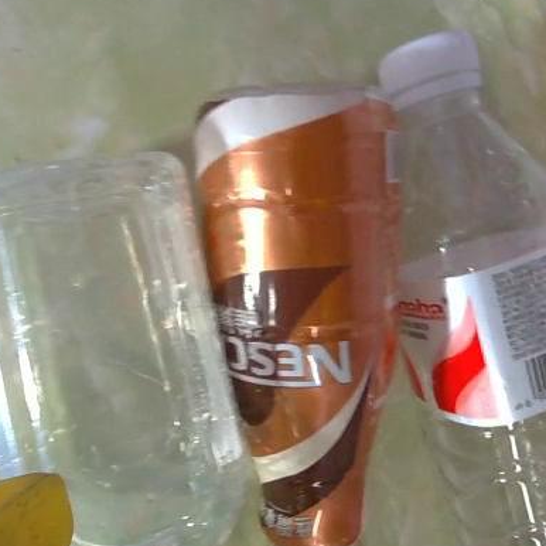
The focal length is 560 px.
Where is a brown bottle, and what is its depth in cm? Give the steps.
Position in the image: (297, 338)
Edges: (227, 357), (393, 346)
Size in pixels = sqrt((393 - 227)^2 + (357 - 346)^2) = 166 px
Actual size ≈ 4.7 cm
Distance from the camera = focal length * actual size / size in pixels = 560 * 4.7 / 166 = 15.9 cm
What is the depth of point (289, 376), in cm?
14.8
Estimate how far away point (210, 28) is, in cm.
18.6
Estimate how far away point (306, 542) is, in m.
0.172
